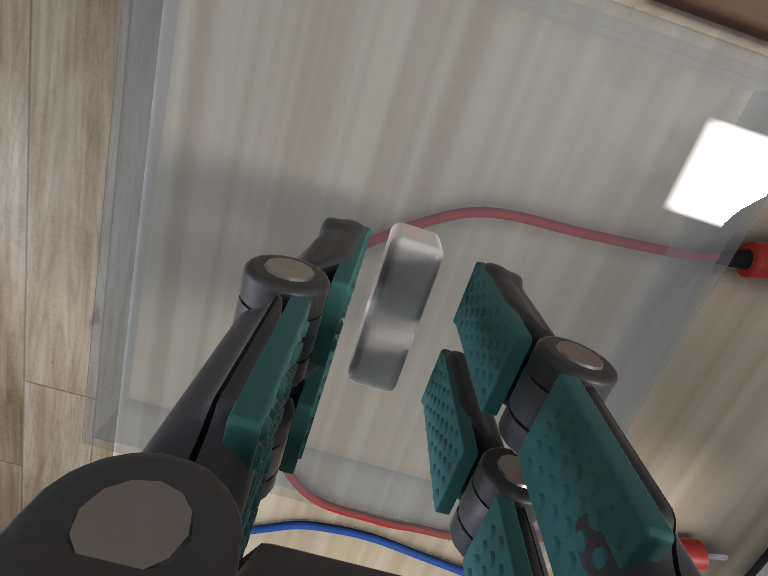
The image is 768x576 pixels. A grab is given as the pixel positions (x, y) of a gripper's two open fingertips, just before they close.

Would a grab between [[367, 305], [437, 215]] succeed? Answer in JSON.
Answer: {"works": false, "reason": "finger_hits_object"}

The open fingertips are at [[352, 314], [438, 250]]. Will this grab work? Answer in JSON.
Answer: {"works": false, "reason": "too_narrow"}

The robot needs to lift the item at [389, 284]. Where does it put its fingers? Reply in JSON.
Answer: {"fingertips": [[341, 267], [446, 298]]}

